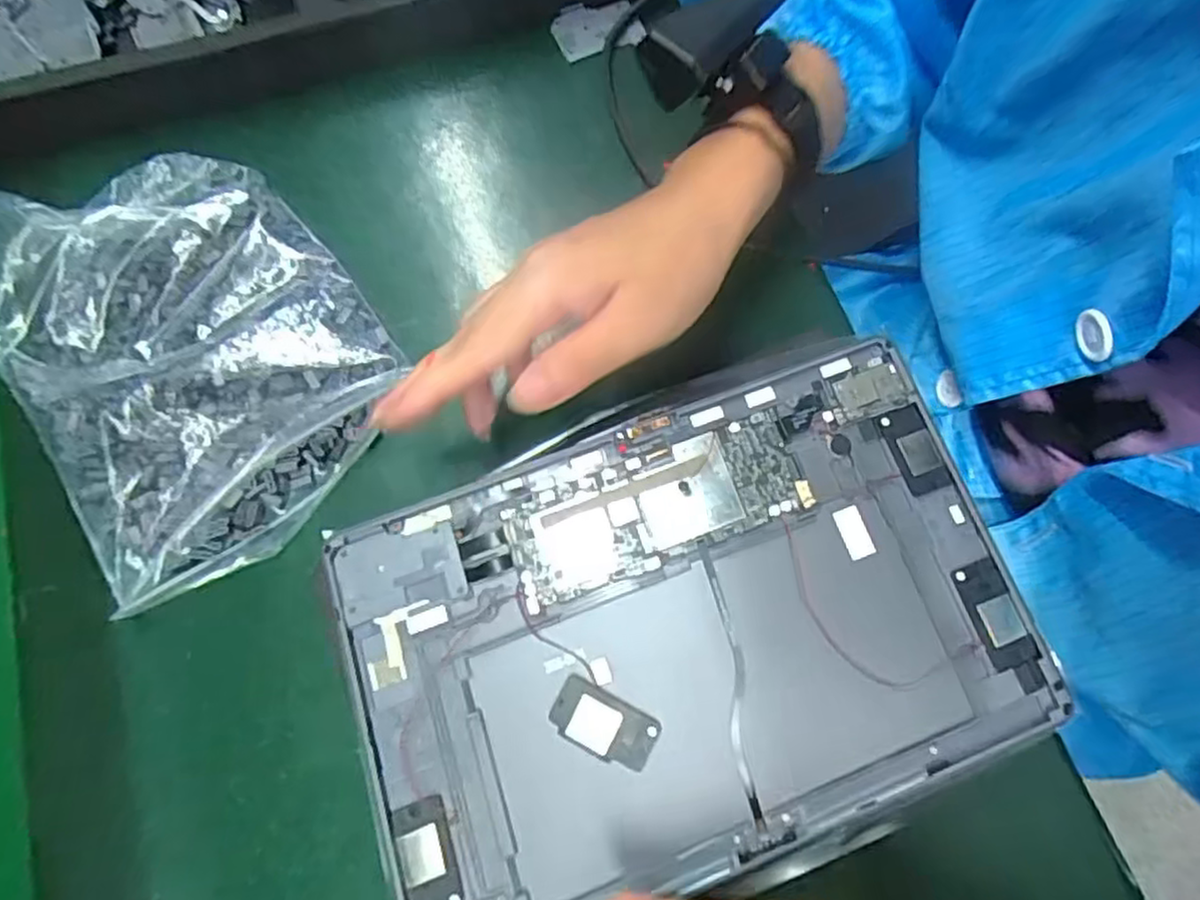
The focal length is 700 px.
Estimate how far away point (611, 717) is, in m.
0.264
